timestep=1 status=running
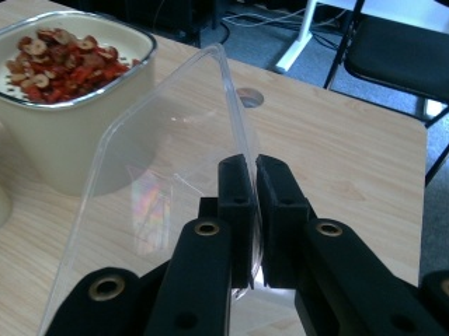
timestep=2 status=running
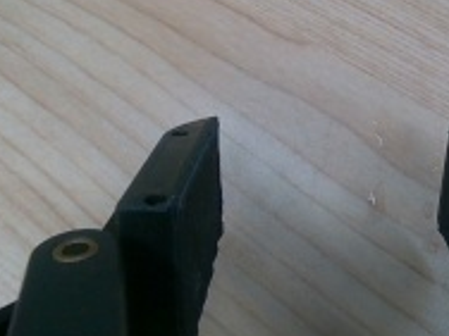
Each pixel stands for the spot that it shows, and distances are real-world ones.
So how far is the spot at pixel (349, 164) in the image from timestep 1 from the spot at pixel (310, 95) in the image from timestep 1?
I get 13.9cm.
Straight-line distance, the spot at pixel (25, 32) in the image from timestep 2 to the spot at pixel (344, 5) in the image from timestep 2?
Approximately 8.9cm.
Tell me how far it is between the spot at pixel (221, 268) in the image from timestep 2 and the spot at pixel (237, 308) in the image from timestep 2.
Roughly 0.9cm.
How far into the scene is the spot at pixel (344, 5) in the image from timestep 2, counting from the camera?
Its depth is about 14.3cm.
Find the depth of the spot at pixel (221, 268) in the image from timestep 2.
11.5cm from the camera.
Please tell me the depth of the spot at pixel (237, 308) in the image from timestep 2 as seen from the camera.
Depth: 11.1cm.
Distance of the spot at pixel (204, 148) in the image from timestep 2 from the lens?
Around 8.6cm.
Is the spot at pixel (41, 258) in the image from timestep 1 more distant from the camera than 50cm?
no
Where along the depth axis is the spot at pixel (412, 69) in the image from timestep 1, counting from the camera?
Maybe 85.9cm.
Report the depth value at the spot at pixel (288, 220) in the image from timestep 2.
Its depth is about 11.8cm.
